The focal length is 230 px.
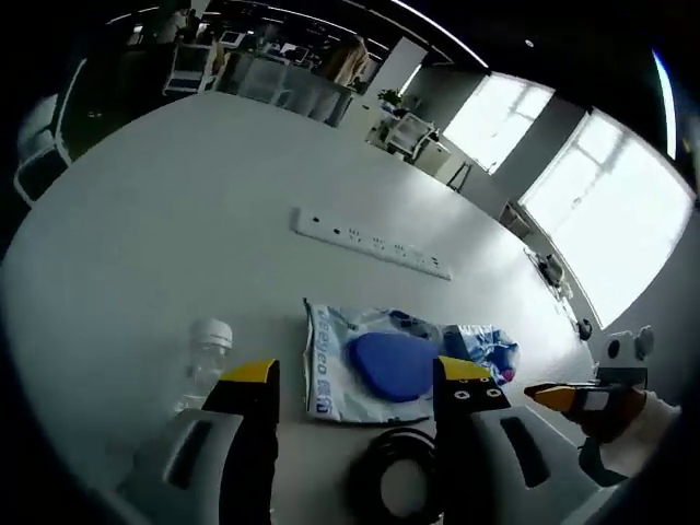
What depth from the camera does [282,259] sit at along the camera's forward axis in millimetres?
248

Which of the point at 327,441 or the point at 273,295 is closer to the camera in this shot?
the point at 327,441

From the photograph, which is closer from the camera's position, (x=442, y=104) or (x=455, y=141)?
(x=455, y=141)

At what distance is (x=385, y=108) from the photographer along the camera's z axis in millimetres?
2891

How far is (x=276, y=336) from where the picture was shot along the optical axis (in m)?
0.188

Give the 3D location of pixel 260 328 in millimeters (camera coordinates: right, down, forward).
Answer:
(-85, 60, 185)

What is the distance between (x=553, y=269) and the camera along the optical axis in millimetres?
1085

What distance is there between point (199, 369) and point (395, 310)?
0.707ft

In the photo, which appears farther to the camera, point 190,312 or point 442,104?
point 442,104

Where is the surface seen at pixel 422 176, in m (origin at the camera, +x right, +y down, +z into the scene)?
(0.252, -0.320, 0.825)

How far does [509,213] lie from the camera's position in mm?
1949

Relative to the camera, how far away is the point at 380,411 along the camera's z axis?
170 millimetres

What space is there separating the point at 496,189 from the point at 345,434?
5.103 feet

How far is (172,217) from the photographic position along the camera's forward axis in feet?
0.660

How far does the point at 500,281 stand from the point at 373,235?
418mm

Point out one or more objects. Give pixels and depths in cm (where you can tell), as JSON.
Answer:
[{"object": "clear plastic bottle", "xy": [201, 352]}, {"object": "black cable coil", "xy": [396, 494]}, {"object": "blue tissue pack", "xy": [482, 347], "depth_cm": 26.5}, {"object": "long white power strip", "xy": [372, 237], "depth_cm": 36.2}]

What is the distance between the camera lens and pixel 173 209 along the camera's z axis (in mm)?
207

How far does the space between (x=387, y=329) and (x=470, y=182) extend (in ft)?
4.204
